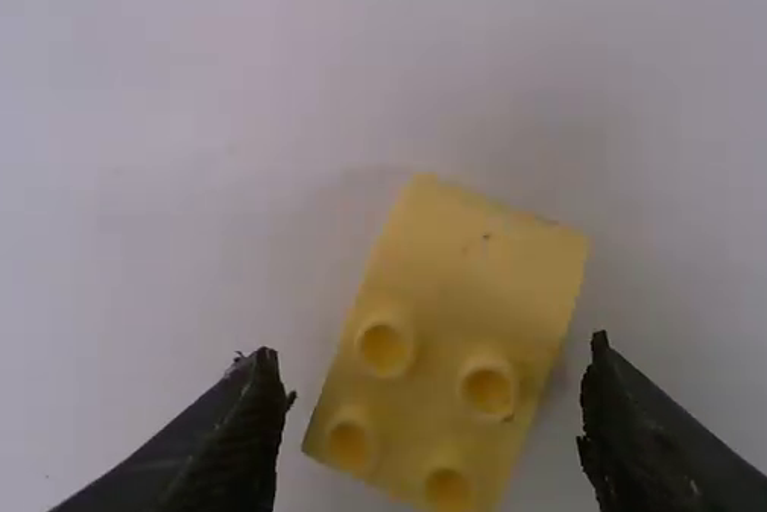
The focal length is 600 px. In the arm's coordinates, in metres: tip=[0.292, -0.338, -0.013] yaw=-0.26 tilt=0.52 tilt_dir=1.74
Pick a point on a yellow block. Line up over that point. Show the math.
Yellow block: at (473, 272)
Spot straight below the gripper: (429, 383)
Offset right in the picture ≈ 0.007 m
Offset up in the picture ≈ 0.019 m
Picture right, in the arm's axes = (cos(yaw), sin(yaw)) = (cos(-0.26), sin(-0.26)) = (0.966, -0.257)
Picture up, in the arm's axes = (-sin(yaw), cos(yaw)) = (0.257, 0.966)
Move = offset right × picture right + offset up × picture up = 0.007 × (0.966, -0.257) + 0.019 × (0.257, 0.966) = (0.012, 0.017) m
Target = tip + move = (0.292, -0.338) + (0.012, 0.017) = (0.304, -0.321) m
Distance to move = √(0.012² + 0.017²) = 0.021 m
Lined up before moving (within 0.02 m)? 0.021 ≥ 0.02, so no
